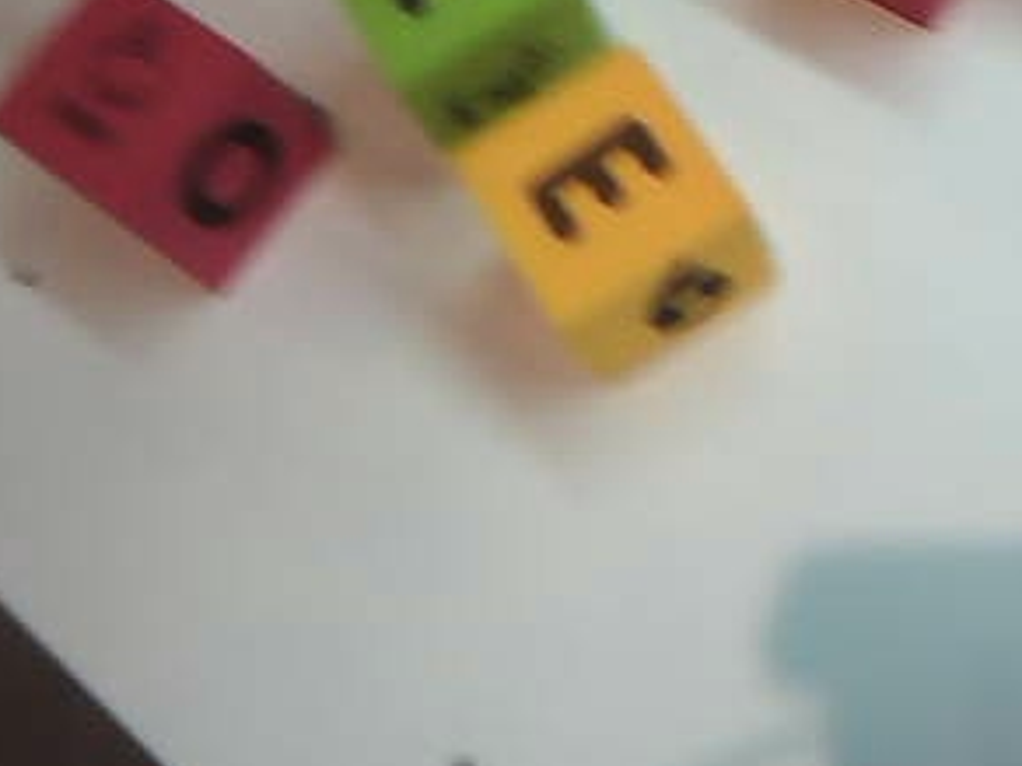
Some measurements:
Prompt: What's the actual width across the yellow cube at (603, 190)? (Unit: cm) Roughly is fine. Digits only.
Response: 5

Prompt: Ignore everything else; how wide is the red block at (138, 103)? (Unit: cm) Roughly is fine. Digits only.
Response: 5

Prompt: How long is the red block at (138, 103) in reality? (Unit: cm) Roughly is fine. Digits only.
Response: 7

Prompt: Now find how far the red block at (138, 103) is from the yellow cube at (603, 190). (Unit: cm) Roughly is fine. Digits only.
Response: 12

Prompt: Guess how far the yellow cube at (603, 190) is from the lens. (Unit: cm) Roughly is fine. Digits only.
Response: 35

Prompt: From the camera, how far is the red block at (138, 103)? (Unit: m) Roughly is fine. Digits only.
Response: 0.38

